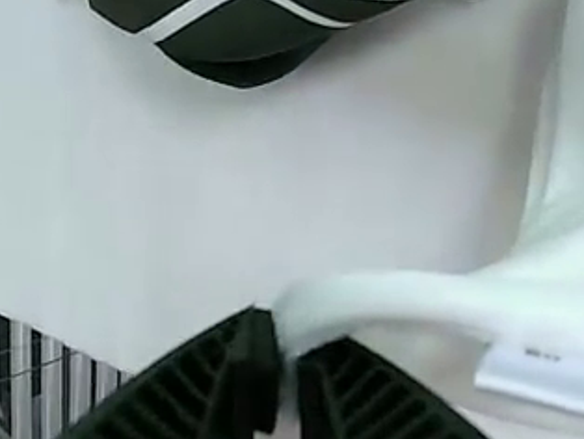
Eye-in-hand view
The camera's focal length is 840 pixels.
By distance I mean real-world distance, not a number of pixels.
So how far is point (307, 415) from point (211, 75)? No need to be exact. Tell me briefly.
The estimated distance from point (211, 75) to point (307, 415) is 16 cm.
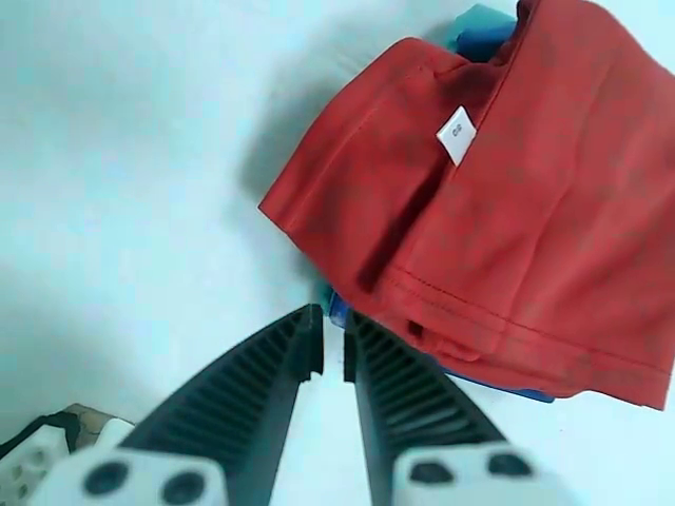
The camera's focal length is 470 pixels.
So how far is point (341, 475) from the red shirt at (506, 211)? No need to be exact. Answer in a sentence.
The estimated distance from the red shirt at (506, 211) to point (341, 475) is 16 cm.
